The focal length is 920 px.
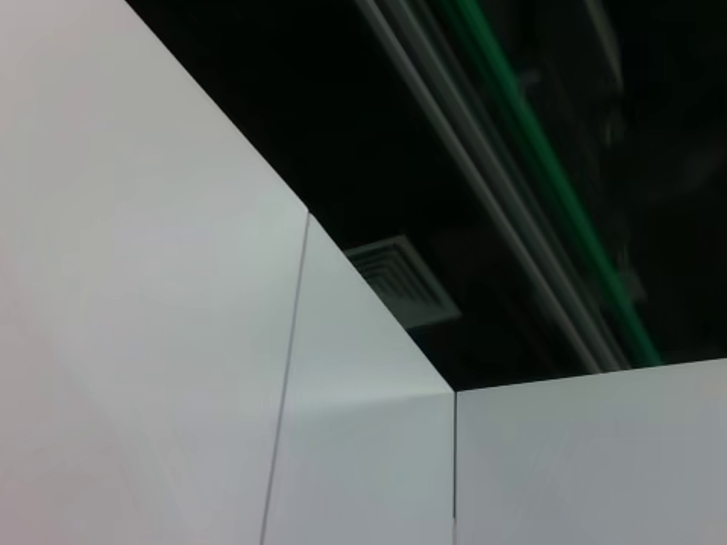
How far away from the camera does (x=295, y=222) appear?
942mm

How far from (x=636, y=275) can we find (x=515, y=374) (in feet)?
2.177

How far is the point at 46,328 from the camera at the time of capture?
611 mm

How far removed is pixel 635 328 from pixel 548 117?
1140 millimetres

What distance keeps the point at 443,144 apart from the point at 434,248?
508 mm

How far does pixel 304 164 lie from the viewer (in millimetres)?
2948

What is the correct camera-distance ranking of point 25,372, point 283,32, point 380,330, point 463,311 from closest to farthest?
point 25,372, point 380,330, point 283,32, point 463,311

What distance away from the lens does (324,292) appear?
0.973m

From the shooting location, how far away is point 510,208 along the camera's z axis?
306.4 cm

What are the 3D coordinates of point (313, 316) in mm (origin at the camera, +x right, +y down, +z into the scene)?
(-51, 45, 942)

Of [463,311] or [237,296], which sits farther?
[463,311]

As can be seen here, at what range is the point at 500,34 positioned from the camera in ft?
9.000

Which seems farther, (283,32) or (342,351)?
(283,32)

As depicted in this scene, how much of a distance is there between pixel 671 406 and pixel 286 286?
1.737 feet

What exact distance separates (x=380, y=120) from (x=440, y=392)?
1678 mm

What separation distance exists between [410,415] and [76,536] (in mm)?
567

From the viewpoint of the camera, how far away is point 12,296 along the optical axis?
593 millimetres

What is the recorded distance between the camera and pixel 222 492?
29.20 inches

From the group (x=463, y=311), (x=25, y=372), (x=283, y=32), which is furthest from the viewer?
(x=463, y=311)

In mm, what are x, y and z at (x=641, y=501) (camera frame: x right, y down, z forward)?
(327, 270, 1076)

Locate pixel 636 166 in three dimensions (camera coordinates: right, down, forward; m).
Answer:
(0.913, -0.355, 3.085)

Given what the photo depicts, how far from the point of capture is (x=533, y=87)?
9.440 feet

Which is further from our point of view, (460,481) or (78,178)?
(460,481)
